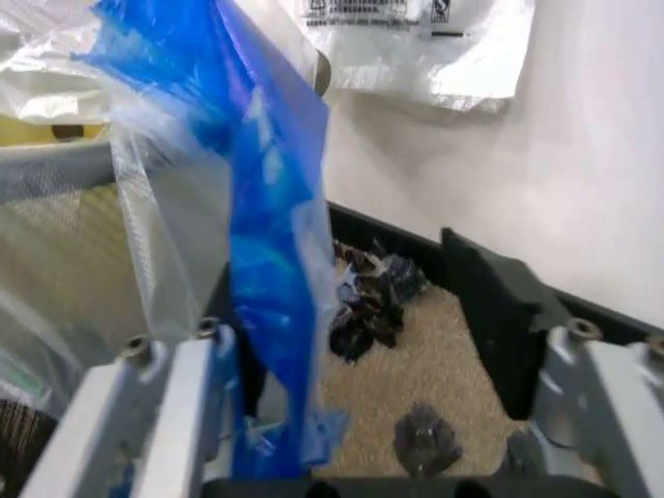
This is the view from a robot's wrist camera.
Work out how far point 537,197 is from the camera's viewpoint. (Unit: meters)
It's roughly 0.372 meters from the lens.

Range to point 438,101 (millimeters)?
353 millimeters.

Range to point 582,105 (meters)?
I'd estimate 0.323 meters.

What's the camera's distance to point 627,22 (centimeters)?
I'd estimate 28.8 centimeters.

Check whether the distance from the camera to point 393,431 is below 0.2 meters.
No.

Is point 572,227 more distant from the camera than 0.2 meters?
Yes.

